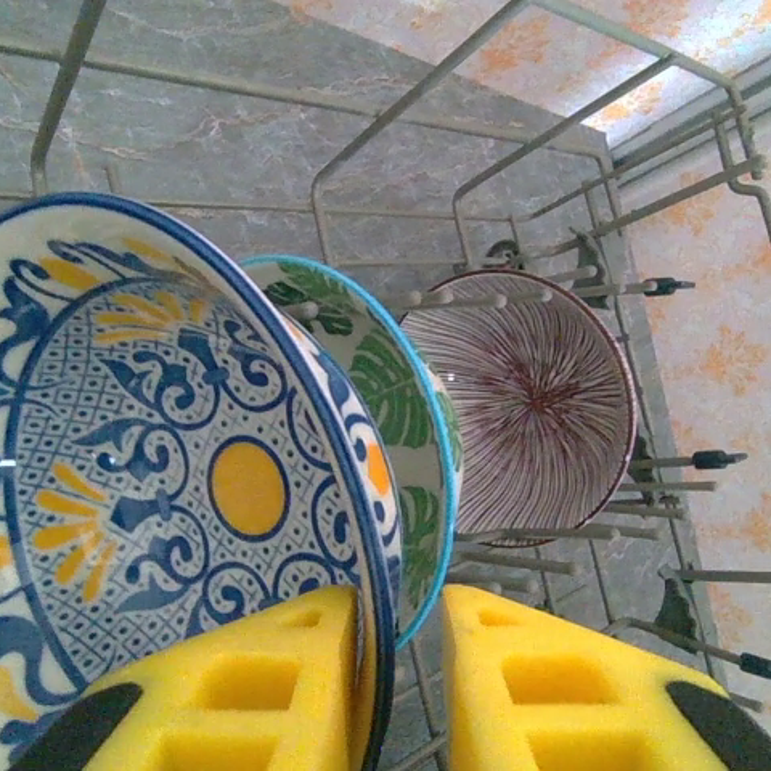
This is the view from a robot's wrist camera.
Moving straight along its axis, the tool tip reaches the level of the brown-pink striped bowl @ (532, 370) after 7.5 inches.
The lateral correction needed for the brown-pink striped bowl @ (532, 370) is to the right.
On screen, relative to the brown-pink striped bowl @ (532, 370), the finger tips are lower.
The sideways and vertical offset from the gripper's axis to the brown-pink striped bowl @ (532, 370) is 2.3 inches to the right and 1.9 inches down.
